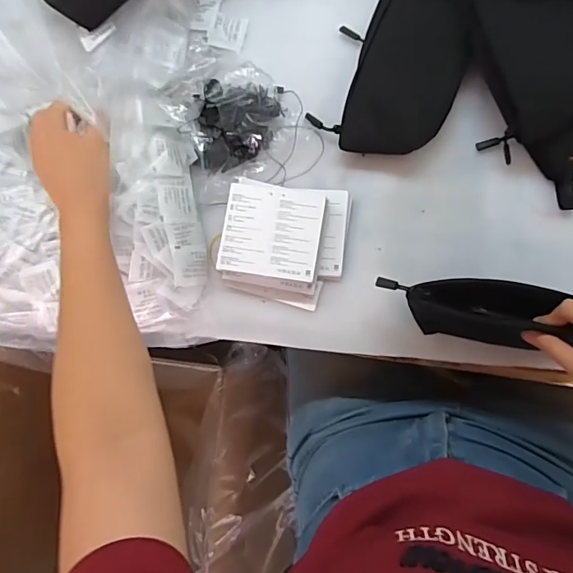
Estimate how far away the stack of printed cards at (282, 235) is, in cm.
48.4
